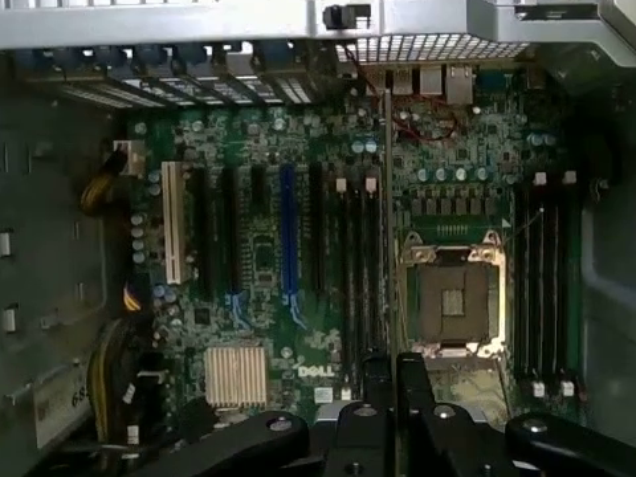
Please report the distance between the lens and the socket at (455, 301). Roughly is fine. 15in, roughly.
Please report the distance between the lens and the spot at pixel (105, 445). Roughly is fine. 12in, roughly.
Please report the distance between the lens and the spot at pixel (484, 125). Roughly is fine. 14in, roughly.
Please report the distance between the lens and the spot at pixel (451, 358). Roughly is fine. 15in, roughly.
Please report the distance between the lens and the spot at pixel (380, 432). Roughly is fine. 4in, roughly.
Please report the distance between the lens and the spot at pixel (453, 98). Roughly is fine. 13in, roughly.
